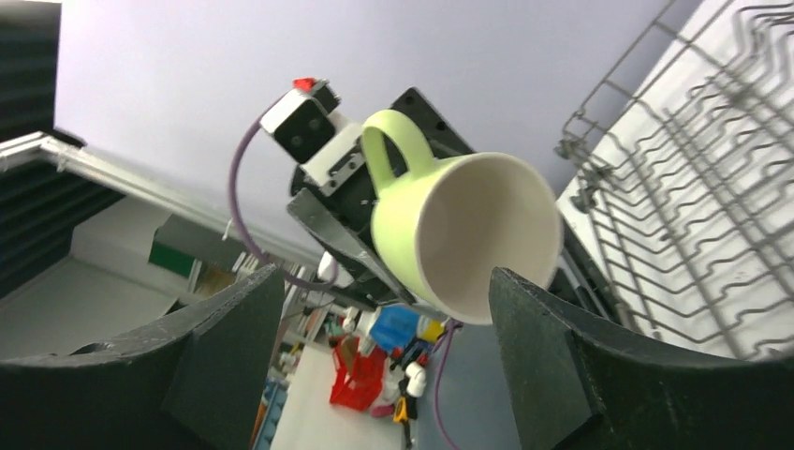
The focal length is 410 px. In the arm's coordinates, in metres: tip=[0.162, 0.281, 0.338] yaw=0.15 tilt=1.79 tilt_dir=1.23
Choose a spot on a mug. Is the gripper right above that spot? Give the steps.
Mug: at (464, 213)
Where the gripper would land: right of the picture
Offset right in the picture ≈ 0.014 m, ignoring height (the point only appears left of the landing spot because of the viewpoint)
Offset up in the picture ≈ 0.093 m
Picture right, in the arm's axes = (cos(yaw), sin(yaw)) = (cos(0.15), sin(0.15)) = (0.989, 0.149)
Picture up, in the arm's axes = (-sin(yaw), cos(yaw)) = (-0.149, 0.989)
Move = offset right * picture right + offset up * picture up = 0.014 * (0.989, 0.149) + 0.093 * (-0.149, 0.989) = (0.000, 0.094) m
New position = tip + move = (0.162, 0.281) + (0.000, 0.094) = (0.162, 0.375) m
Distance to move = sqrt(0.000^2 + 0.094^2) = 0.094 m
Lined up (within 0.02 m)? 0.094 >= 0.02, so no
